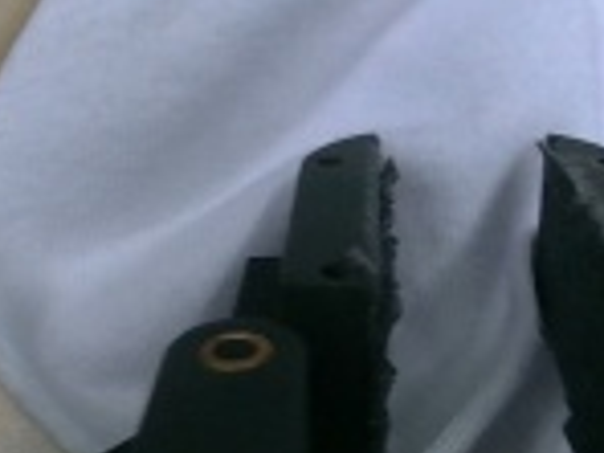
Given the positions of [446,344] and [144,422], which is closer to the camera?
[144,422]

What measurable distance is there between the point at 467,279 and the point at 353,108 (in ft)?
0.080

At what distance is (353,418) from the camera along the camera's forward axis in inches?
2.94

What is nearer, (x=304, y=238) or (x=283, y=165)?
(x=304, y=238)

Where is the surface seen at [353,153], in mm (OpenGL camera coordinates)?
(6, 8, -93)

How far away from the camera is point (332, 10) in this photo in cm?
10.4

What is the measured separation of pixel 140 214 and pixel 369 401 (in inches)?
1.52

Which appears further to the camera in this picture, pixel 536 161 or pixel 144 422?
pixel 536 161

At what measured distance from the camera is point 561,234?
0.086 m

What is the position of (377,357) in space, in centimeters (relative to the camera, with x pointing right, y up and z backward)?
(0.7, -1.1, -7.6)

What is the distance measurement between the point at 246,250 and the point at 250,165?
1.0 centimetres

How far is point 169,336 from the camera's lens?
96 mm

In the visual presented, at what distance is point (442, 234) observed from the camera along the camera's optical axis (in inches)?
3.76

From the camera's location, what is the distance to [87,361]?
96 mm

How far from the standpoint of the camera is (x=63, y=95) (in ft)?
0.338

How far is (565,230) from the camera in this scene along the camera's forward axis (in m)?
0.086

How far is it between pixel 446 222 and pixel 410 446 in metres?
0.024

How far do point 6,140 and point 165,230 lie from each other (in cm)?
2.1

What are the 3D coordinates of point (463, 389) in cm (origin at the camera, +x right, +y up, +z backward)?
(1.7, -1.7, -9.1)

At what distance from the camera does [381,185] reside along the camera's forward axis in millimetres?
91
